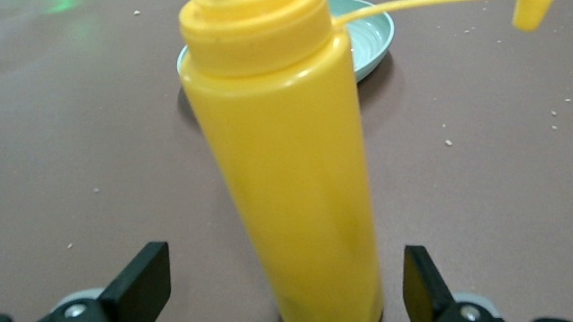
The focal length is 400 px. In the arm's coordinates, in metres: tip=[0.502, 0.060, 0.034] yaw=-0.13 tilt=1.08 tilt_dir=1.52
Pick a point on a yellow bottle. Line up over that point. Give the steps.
Yellow bottle: at (289, 168)
Spot straight below the gripper: (290, 253)
Gap right in the image ≈ 0.014 m
Gap up in the image ≈ -0.021 m (measured parallel to the ground, though from here the point appears above the landing spot)
Image right, in the arm's axes = (cos(yaw), sin(yaw)) = (cos(-0.13), sin(-0.13)) = (0.992, -0.130)
Image up, in the arm's axes = (-sin(yaw), cos(yaw)) = (0.130, 0.992)
Move = gap right * image right + gap up * image up = 0.014 * (0.992, -0.130) + (-0.021) * (0.130, 0.992) = (0.011, -0.023) m
New position = tip + move = (0.502, 0.060) + (0.011, -0.023) = (0.513, 0.037) m
Length of the move = sqrt(0.011^2 + (-0.023)^2) = 0.025 m
Lined up before the move (within 0.02 m)? 0.025 >= 0.02, so no
